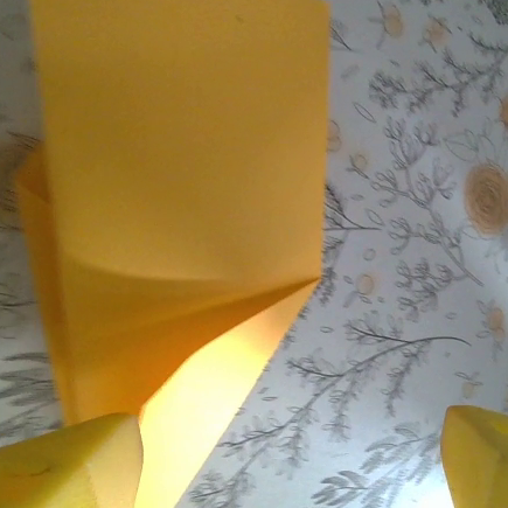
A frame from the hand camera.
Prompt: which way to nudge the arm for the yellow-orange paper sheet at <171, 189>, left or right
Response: Left

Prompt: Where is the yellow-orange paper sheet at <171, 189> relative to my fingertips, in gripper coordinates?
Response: 1.4 in left, then 1.3 in up, then 2.5 in forward

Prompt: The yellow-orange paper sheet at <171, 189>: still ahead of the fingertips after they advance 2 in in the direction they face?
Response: Yes

